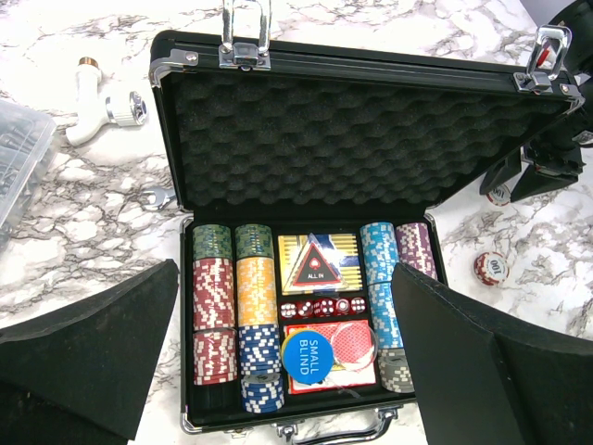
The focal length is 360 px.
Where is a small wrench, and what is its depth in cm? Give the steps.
Position in the image: (161, 195)
Edges: (158, 186), (160, 209)
Size in the image = sqrt((160 - 158)**2 + (209 - 186)**2) = 23 px
Actual size ~ 2.7 cm
Depth = focal length * actual size / size in the image = 360 * 2.7 / 23 = 42.3 cm
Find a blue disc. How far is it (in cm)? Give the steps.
Position in the image: (308, 357)
Edges: (308, 331), (308, 384)
Size in the image = 384 - 331 = 53 px
Actual size ~ 4.9 cm
Depth = focal length * actual size / size in the image = 360 * 4.9 / 53 = 33.3 cm
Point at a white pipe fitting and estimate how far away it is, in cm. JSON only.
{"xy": [124, 110], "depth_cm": 40.5}
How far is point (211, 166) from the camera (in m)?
0.315
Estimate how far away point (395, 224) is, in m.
0.427
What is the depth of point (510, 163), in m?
0.447
